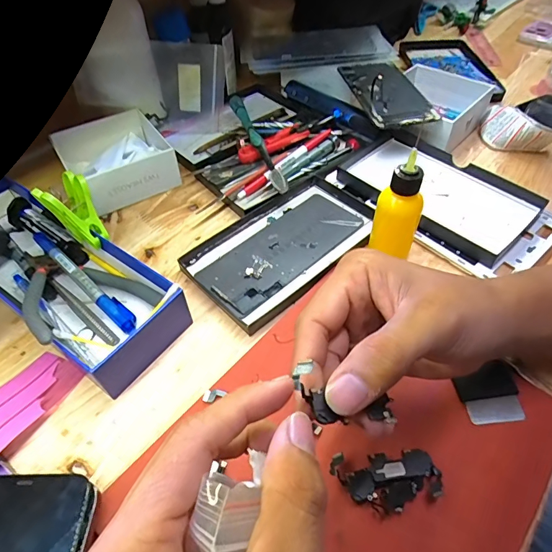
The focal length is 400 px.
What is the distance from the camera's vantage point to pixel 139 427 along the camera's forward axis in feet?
0.896

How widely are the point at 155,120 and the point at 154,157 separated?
95mm

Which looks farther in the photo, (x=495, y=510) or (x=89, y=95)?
(x=89, y=95)

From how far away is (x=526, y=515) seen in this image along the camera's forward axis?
9.09 inches

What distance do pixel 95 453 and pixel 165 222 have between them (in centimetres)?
21.8

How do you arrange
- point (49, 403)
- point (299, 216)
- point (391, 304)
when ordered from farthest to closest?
point (299, 216) → point (49, 403) → point (391, 304)

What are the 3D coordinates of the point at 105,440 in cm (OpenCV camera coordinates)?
(-11.3, 10.9, 26.6)

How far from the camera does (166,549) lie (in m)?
0.119

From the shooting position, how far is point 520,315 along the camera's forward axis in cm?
21.3

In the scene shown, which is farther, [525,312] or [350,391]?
[525,312]

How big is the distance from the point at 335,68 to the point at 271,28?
0.355ft

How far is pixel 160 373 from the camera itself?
0.298 metres

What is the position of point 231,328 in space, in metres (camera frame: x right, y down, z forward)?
(-0.036, 0.042, 0.320)

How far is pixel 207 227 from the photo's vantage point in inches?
15.42

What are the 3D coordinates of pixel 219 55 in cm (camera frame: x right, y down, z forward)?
(-6.0, -23.6, 43.0)

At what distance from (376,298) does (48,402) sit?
23.6 cm

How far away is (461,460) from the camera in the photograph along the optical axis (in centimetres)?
24.6

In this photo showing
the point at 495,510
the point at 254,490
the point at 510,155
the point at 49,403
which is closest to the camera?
the point at 254,490

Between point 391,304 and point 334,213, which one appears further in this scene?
point 334,213

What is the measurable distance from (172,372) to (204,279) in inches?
3.40

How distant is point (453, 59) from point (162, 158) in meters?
0.438

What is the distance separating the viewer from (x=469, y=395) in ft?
0.892

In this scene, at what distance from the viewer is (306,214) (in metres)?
0.395
